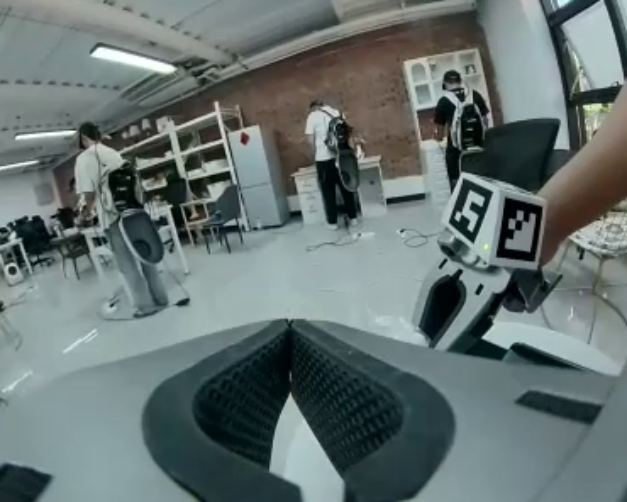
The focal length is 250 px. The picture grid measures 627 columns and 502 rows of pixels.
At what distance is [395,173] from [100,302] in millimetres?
5690

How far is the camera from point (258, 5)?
9.487 feet

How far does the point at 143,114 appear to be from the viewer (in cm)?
533.7

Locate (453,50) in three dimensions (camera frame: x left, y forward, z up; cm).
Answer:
(-286.1, 370.6, 370.4)

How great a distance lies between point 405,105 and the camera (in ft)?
14.540

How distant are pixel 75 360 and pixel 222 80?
5.705m

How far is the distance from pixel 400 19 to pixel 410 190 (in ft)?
11.231

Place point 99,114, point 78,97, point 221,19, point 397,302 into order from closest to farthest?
point 397,302 < point 221,19 < point 78,97 < point 99,114

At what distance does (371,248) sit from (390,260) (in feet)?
1.453

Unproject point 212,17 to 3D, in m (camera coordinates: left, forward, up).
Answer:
(1.614, 2.871, 3.751)

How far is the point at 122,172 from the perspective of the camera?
6.533 feet

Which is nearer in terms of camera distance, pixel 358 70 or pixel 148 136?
pixel 358 70

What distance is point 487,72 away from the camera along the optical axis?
3.766 metres

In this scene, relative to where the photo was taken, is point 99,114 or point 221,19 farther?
point 99,114

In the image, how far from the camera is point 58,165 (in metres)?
5.558

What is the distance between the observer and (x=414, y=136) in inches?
184.71

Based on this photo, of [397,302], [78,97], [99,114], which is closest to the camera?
[397,302]

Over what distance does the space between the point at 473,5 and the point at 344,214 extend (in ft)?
15.537

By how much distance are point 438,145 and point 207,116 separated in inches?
180.24

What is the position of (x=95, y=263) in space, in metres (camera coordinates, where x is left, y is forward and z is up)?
(2.840, 2.752, -0.306)

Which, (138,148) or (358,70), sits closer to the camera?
(358,70)

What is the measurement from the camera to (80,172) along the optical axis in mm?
1812

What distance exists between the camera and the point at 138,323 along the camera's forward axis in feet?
7.926
